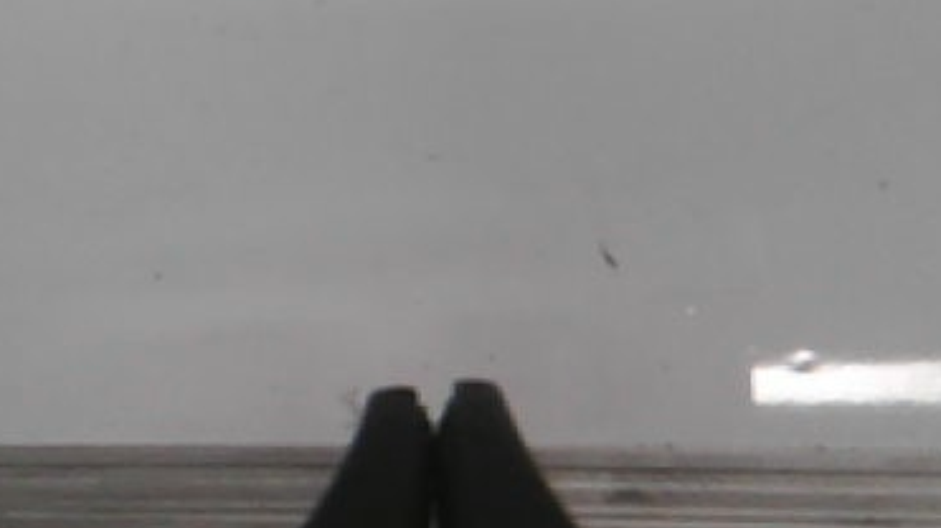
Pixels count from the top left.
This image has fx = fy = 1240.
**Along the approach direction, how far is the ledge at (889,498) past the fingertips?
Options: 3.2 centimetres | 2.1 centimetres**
3.2 centimetres

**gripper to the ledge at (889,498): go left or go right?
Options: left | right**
right

